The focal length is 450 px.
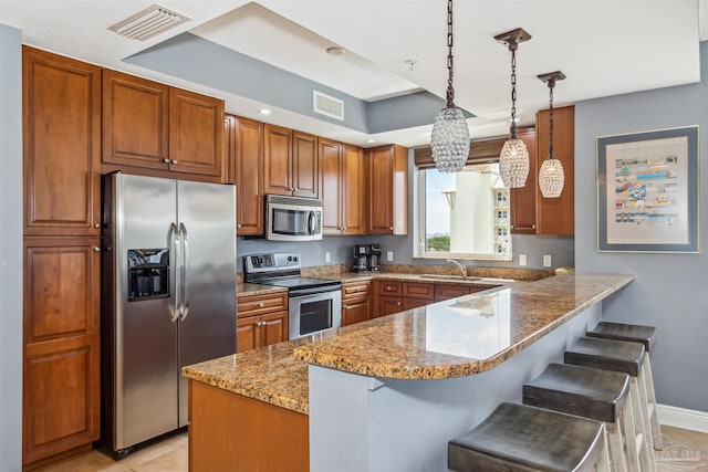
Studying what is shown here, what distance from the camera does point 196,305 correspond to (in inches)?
118

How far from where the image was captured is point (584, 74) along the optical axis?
288 centimetres

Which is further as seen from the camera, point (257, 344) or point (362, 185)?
point (362, 185)

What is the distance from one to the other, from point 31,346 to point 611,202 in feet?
12.7

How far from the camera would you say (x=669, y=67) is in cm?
279

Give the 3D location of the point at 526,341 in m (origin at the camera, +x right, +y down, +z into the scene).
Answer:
(0.48, 0.30, 1.27)

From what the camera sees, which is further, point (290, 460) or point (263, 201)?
point (263, 201)

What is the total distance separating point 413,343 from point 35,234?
2258 mm

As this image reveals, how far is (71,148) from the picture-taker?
257cm

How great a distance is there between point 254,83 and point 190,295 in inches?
64.4

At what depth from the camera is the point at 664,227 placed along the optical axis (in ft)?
10.4

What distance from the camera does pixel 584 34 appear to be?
90.4 inches

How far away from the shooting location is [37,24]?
2174mm

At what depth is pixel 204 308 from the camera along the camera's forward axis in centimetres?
304

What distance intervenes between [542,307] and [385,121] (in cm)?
298

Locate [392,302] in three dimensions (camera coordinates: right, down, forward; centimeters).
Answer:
(40, 70, 473)

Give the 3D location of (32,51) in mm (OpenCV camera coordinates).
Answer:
(-1722, -990, 2412)

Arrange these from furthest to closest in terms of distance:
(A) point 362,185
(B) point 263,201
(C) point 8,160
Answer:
(A) point 362,185, (B) point 263,201, (C) point 8,160

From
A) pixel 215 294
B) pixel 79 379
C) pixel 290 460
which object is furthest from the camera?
pixel 215 294

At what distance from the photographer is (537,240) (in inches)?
173

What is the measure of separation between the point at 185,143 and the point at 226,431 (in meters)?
2.22

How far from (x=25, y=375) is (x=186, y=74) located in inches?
78.7

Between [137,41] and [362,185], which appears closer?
[137,41]
